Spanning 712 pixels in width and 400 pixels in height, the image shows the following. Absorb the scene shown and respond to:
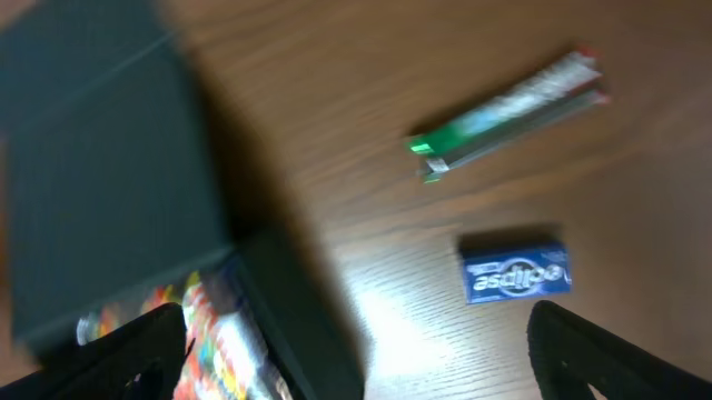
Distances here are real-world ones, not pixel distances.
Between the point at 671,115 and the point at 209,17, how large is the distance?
34.5cm

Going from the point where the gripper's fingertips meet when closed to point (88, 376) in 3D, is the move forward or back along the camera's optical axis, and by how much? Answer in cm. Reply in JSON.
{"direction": "back", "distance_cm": 3.0}

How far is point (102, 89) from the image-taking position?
0.298 m

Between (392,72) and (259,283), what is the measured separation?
178mm

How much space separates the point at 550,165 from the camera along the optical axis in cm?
27.0

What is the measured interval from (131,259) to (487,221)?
266 mm

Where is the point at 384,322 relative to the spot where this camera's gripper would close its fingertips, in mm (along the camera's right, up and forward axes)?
(28, -75, 222)

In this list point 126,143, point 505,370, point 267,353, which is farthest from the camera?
point 505,370

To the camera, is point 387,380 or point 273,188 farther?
point 387,380

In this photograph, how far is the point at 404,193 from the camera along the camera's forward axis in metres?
0.289

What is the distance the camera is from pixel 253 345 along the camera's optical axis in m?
0.243

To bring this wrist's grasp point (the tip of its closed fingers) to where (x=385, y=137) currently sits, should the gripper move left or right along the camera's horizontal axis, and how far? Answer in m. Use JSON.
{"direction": "right", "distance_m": 0.026}

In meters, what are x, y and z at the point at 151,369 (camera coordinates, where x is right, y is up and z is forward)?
(-0.047, -0.040, 0.084)

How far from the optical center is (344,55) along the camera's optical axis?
270mm

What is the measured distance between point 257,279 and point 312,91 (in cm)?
14.6

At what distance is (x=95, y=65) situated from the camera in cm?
29.6

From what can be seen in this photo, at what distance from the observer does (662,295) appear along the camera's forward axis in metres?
0.281

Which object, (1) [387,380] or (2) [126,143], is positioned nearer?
(2) [126,143]

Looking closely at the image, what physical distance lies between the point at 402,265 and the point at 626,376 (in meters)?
0.243

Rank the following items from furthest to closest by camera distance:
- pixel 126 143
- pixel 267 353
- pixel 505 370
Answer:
pixel 505 370, pixel 126 143, pixel 267 353

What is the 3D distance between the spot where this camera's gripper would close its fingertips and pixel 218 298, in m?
0.174

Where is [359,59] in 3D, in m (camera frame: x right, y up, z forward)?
(0.005, 0.104, 0.270)

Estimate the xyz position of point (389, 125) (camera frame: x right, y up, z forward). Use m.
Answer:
(0.029, 0.057, 0.278)

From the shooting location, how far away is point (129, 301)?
0.816 ft

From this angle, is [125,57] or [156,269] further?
[125,57]

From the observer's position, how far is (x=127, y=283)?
25.0 centimetres

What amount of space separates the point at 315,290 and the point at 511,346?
175 millimetres
